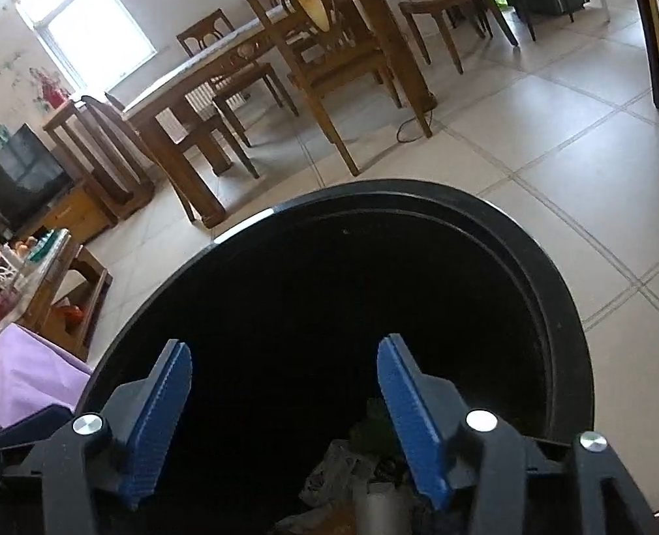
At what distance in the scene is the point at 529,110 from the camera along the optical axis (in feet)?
4.76

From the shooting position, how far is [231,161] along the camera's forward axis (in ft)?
8.56

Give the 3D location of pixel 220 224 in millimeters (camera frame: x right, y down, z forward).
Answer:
(-569, -224, 2045)

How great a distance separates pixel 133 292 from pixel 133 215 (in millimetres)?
1219

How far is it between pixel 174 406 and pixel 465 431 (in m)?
0.07

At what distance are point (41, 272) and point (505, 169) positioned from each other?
2.17 m

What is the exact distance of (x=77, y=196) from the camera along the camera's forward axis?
281.8 centimetres

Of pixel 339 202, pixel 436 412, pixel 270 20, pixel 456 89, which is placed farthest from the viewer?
pixel 456 89

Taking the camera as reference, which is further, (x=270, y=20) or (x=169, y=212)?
(x=169, y=212)

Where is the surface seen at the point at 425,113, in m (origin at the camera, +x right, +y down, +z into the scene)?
(0.477, -0.736, 1.821)

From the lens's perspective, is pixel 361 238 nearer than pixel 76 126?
Yes

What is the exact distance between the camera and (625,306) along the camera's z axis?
0.76m

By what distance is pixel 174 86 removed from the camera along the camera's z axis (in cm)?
164.4

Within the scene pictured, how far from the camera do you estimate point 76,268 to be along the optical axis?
6.859ft

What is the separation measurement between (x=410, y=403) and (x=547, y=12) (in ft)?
9.24

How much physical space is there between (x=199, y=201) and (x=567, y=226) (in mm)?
1687

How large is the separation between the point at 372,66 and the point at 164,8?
2148 millimetres

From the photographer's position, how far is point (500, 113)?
1.54 m

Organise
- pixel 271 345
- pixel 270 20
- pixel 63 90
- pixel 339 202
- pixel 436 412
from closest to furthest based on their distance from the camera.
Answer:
1. pixel 436 412
2. pixel 339 202
3. pixel 271 345
4. pixel 270 20
5. pixel 63 90

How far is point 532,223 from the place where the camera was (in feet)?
3.55

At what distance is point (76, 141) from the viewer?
2709 mm

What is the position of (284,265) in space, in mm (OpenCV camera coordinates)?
(-29, -1, 261)
